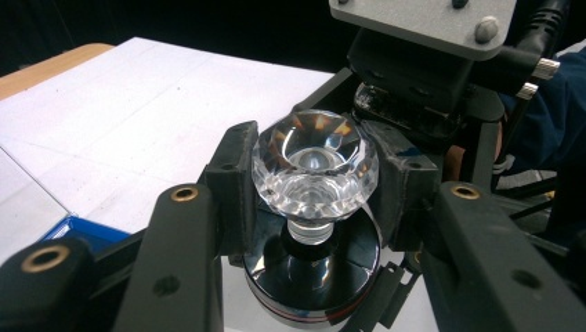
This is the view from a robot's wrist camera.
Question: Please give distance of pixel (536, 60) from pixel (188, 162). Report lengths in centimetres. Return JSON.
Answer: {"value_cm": 26.3}

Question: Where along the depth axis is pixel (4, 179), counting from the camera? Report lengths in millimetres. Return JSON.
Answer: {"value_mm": 255}

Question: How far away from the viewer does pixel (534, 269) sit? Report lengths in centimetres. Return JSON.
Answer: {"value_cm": 5.4}

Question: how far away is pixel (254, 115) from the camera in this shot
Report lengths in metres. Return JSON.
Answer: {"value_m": 0.356}

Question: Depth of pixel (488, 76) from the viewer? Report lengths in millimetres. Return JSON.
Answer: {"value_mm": 108}

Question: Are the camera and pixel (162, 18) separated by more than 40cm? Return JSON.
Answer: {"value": true}

